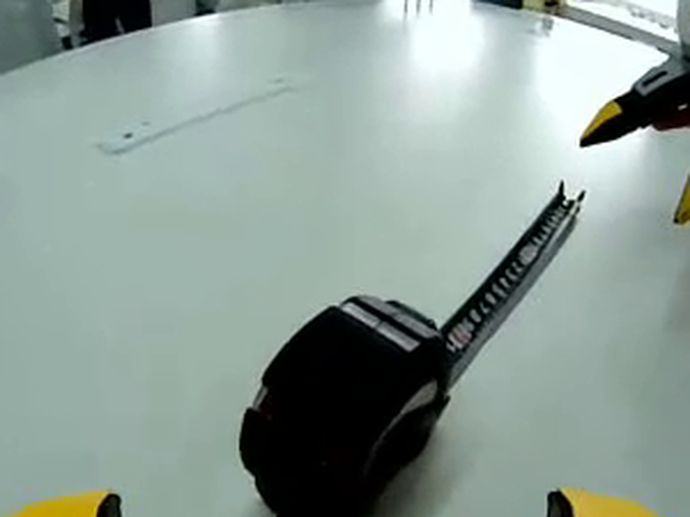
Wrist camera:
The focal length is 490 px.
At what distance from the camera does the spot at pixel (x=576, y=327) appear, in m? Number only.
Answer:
0.282
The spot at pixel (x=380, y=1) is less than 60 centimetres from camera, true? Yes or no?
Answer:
No.
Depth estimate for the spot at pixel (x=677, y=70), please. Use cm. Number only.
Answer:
29.8
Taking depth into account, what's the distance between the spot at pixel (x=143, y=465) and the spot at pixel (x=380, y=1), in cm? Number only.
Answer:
158.9
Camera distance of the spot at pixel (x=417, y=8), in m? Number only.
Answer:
1.370
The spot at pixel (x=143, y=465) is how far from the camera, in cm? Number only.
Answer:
19.6
